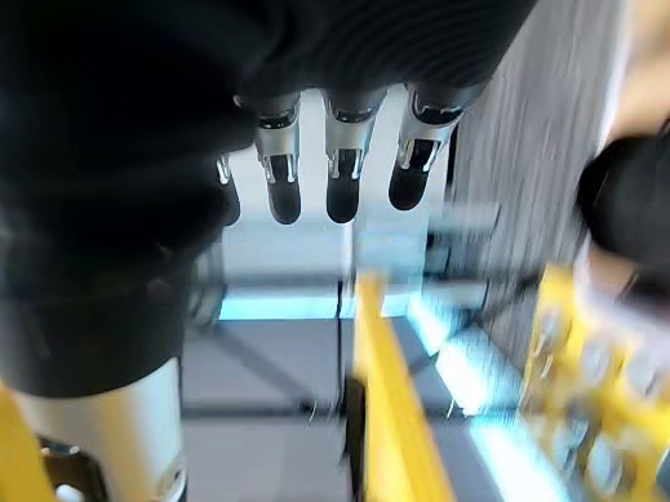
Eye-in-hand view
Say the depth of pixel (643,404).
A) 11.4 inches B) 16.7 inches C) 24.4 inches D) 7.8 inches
C
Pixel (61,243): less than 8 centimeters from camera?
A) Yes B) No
A
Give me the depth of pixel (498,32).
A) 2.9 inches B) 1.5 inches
A
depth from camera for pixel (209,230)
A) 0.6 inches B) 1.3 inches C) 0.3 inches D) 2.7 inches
D
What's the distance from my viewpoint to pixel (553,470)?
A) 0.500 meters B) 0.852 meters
B
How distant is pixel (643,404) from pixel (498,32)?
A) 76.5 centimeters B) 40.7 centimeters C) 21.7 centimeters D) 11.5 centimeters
A
